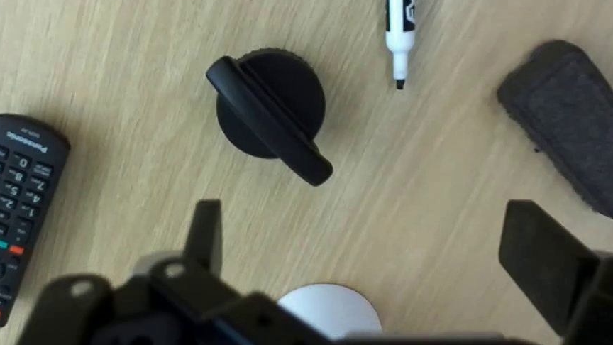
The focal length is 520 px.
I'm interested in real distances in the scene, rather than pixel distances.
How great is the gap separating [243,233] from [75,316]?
0.287m

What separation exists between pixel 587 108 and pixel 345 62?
5.93 inches

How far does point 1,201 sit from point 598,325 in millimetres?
342

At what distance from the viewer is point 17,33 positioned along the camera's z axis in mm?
317

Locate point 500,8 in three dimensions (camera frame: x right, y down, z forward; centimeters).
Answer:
(12.0, -10.2, 33.4)

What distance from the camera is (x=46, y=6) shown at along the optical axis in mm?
312

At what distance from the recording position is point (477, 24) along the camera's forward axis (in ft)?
1.105

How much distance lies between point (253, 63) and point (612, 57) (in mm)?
234

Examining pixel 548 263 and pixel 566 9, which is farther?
pixel 566 9

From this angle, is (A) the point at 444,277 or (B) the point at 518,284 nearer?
(B) the point at 518,284

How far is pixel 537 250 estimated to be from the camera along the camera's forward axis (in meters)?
0.147

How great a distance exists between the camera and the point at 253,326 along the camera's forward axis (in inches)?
3.53

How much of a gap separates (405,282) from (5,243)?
290mm

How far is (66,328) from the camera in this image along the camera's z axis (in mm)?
92

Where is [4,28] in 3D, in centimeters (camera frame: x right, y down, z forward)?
(-19.2, -9.2, 31.5)

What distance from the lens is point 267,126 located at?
293mm

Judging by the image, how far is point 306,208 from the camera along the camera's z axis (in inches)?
14.86

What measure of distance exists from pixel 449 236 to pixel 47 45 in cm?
30.9

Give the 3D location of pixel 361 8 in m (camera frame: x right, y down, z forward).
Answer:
(0.034, -0.103, 0.327)

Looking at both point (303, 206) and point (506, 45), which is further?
point (303, 206)

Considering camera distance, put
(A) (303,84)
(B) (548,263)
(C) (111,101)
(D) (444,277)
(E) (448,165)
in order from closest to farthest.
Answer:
(B) (548,263)
(A) (303,84)
(C) (111,101)
(E) (448,165)
(D) (444,277)

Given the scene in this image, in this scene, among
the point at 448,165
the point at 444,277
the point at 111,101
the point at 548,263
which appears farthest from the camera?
the point at 444,277

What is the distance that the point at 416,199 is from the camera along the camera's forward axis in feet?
1.246
